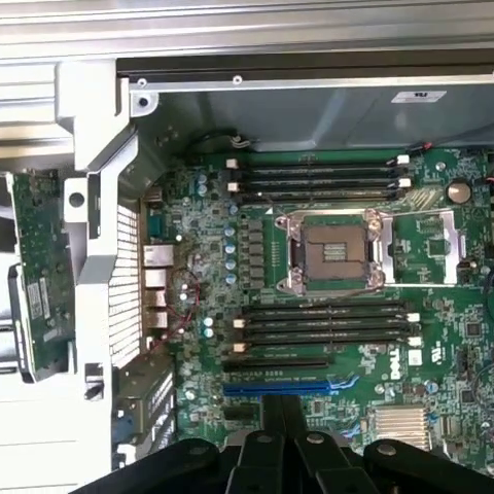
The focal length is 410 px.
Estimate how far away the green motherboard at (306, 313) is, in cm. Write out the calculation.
Actual size: about 25.6 cm
Edges: (193, 317), (482, 307)
Size in the image = sqrt((482 - 193)^2 + (317 - 307)^2) = 289 px
Distance = focal length * actual size / size in the image = 410 * 25.6 / 289 = 36.3 cm
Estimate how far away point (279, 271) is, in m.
0.36
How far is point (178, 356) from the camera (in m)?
0.36
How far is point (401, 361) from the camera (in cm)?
35.5
